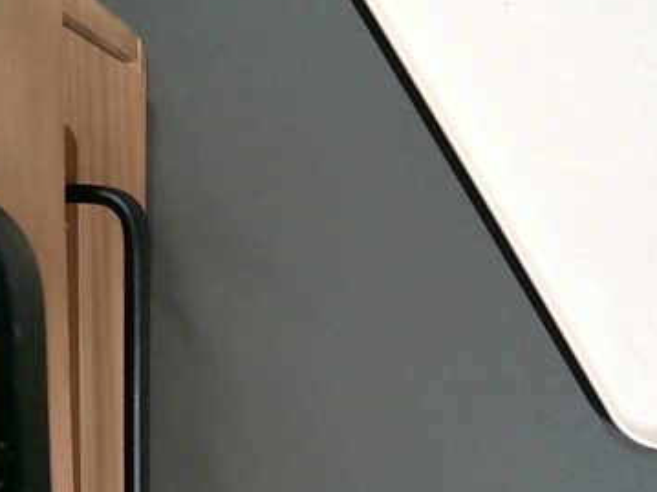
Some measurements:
> Could you estimate how far pixel (288, 202) is from the camera?
~383 mm
> Camera-to-pixel (529, 311) range?
~384 mm
> What's the difference between how far pixel (165, 401) is and how far pixel (59, 132) is from the camera?
~155 mm
